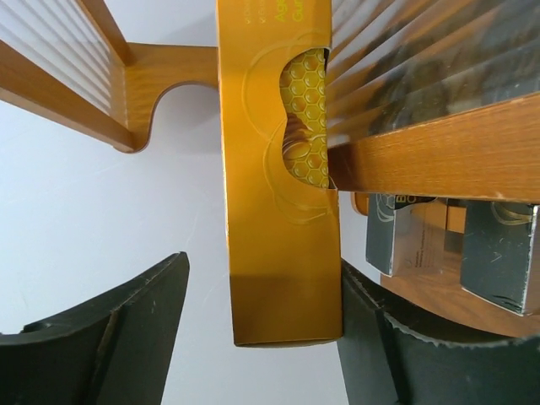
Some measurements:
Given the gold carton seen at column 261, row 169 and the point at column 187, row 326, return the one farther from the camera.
The point at column 187, row 326.
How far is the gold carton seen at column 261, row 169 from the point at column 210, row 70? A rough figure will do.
278 mm.
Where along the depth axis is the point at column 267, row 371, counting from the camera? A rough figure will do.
431 mm.
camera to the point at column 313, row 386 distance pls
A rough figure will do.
448 mm.
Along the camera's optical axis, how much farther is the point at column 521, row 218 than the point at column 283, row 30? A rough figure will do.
50 mm.
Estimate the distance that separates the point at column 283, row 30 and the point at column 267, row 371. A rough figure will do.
428 mm.
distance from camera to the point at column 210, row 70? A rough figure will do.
343 mm.
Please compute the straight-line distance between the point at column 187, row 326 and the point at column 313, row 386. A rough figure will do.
193 mm.
